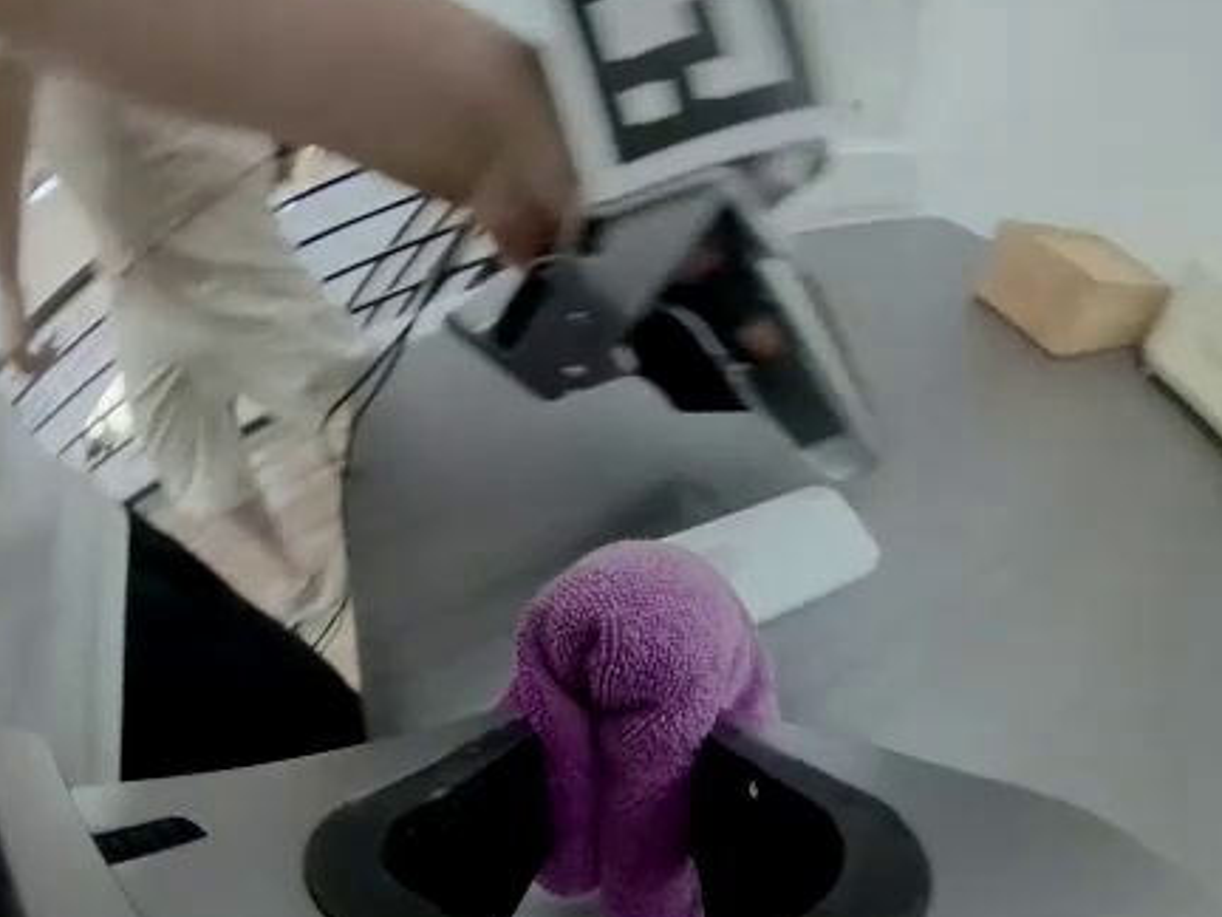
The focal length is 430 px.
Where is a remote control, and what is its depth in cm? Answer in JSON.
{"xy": [767, 553], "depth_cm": 18.5}
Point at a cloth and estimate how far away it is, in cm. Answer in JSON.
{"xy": [632, 717], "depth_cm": 8.7}
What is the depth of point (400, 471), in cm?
25.7
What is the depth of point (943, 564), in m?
0.178
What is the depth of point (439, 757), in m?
0.072
